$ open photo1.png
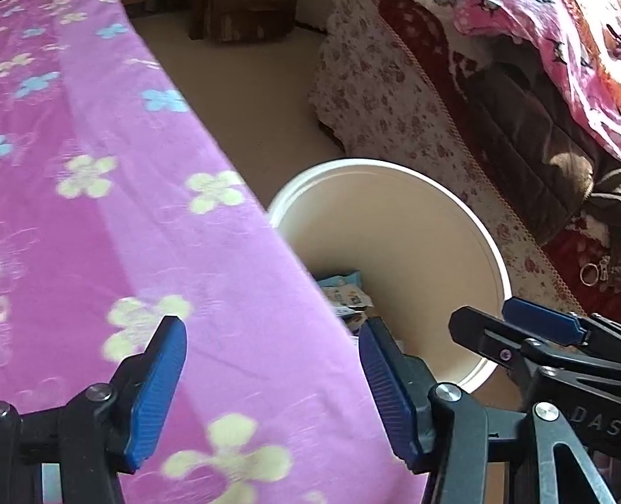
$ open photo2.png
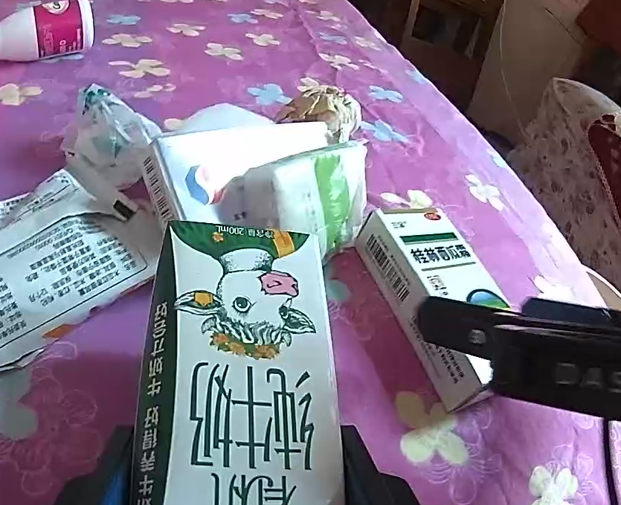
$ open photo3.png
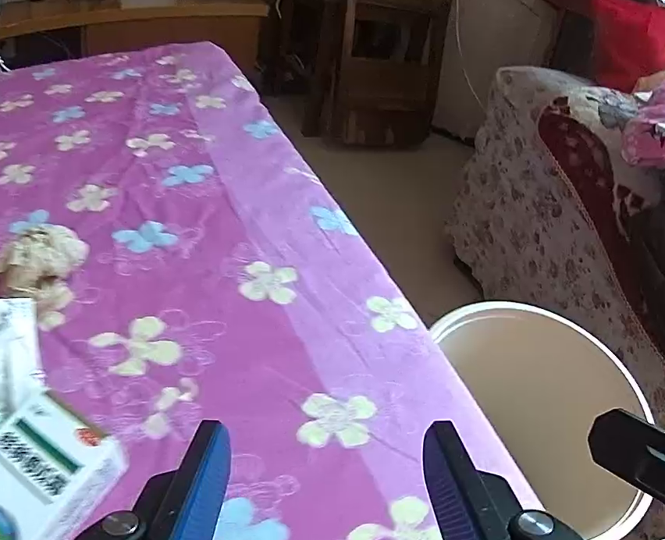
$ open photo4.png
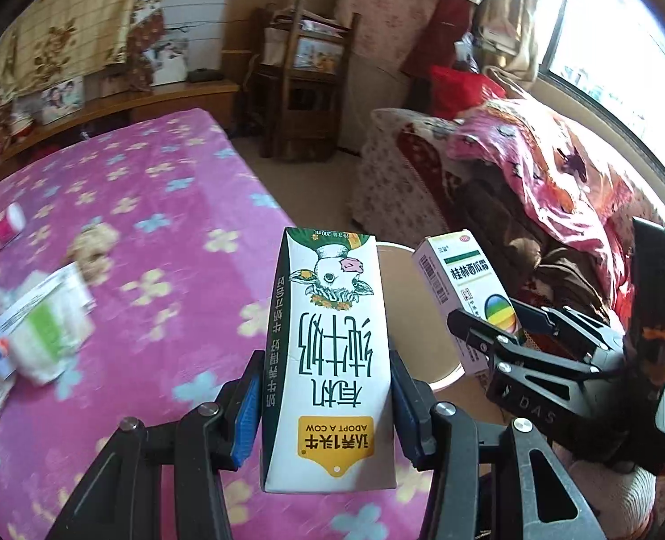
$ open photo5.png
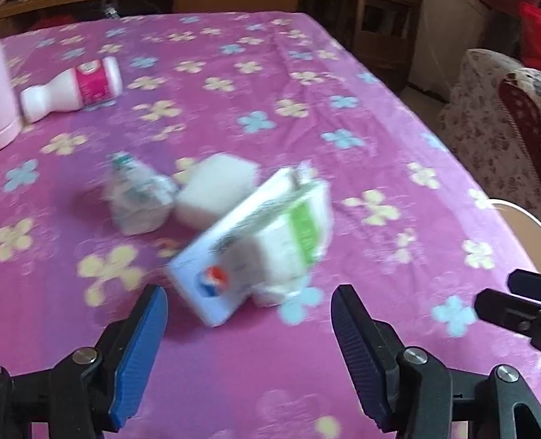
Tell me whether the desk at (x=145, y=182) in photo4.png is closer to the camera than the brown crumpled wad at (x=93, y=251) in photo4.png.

no

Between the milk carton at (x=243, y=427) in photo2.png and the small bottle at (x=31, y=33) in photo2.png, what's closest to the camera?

That would be the milk carton.

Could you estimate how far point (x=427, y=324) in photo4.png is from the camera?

Point (x=427, y=324) in photo4.png sits about 51.6 centimeters away.

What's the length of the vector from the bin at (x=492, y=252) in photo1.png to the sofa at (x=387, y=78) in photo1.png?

I get 48.1 centimeters.

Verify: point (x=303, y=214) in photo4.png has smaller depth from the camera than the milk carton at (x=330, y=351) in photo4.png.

no

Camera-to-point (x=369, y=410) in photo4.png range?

About 8.8 centimeters from the camera.

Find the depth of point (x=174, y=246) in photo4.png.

Its depth is about 25.6 centimeters.

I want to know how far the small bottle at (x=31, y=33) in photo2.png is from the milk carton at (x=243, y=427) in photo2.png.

Looks like 34.7 centimeters.

